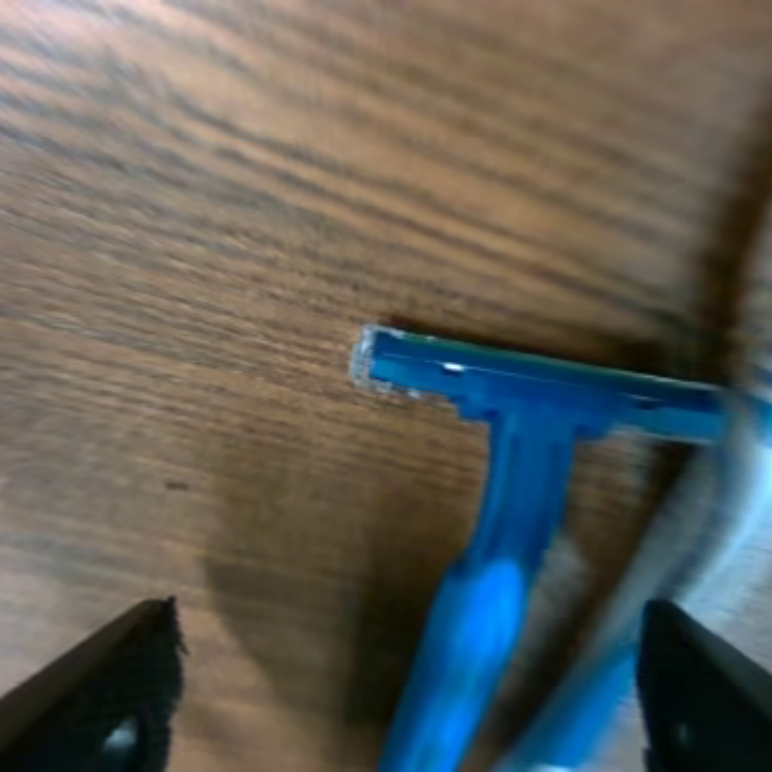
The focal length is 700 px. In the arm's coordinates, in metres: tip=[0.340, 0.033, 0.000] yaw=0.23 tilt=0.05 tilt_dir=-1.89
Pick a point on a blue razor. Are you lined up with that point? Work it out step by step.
Blue razor: at (552, 404)
Going straight down, the gripper lands at: (410, 567)
Offset right in the picture ≈ 0.016 m
Offset up in the picture ≈ 0.036 m
Picture right, in the arm's axes = (cos(yaw), sin(yaw)) = (cos(0.23), sin(0.23)) = (0.974, 0.228)
Picture up, in the arm's axes = (-sin(yaw), cos(yaw)) = (-0.228, 0.974)
Move = offset right · picture right + offset up · picture up = 0.016 · (0.974, 0.228) + 0.036 · (-0.228, 0.974) = (0.007, 0.039) m
New position = tip + move = (0.340, 0.033) + (0.007, 0.039) = (0.347, 0.072) m
Length of the move = √(0.007² + 0.039²) = 0.040 m
Lined up (within 0.02 m)? 0.040 ≥ 0.02, so no
